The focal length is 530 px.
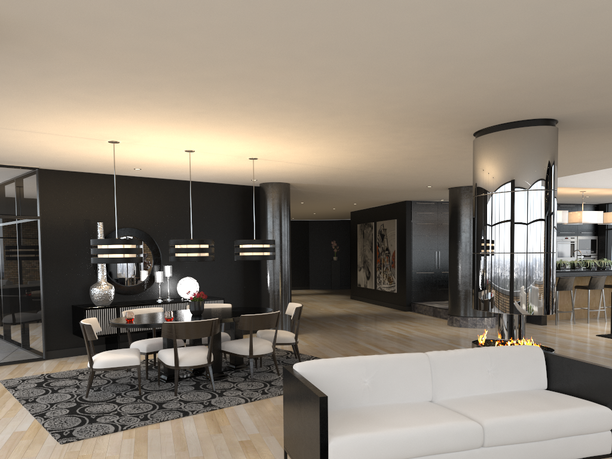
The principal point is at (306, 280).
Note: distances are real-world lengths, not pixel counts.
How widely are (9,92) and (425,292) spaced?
10.7 metres

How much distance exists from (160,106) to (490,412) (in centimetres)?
344

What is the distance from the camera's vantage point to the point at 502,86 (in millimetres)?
3928

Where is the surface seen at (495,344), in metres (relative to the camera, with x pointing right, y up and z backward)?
(1.95, -0.66, -5.43)

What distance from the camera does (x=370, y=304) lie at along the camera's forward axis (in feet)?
48.8

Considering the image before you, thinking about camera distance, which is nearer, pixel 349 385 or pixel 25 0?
pixel 25 0

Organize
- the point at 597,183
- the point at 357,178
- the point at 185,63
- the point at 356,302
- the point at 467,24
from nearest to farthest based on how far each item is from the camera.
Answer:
the point at 467,24
the point at 185,63
the point at 357,178
the point at 597,183
the point at 356,302

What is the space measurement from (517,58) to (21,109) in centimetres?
387

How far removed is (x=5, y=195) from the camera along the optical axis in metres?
7.21

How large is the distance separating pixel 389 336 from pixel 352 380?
5936 mm

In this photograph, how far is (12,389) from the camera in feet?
19.3

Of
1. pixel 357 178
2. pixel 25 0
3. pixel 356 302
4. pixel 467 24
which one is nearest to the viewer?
pixel 25 0

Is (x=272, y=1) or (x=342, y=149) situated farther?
(x=342, y=149)

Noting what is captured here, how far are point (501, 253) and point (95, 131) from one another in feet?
13.8

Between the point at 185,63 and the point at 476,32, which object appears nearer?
the point at 476,32

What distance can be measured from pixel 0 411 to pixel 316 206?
33.9 feet

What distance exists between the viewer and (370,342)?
8725 millimetres

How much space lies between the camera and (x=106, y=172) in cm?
791

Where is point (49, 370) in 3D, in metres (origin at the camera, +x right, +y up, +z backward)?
(-3.34, -1.19, -6.89)

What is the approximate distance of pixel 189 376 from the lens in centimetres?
634

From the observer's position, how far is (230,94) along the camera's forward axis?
4066 millimetres

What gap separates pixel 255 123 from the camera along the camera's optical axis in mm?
4986

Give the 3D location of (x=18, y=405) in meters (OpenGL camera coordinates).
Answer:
(-2.91, -1.27, -5.33)
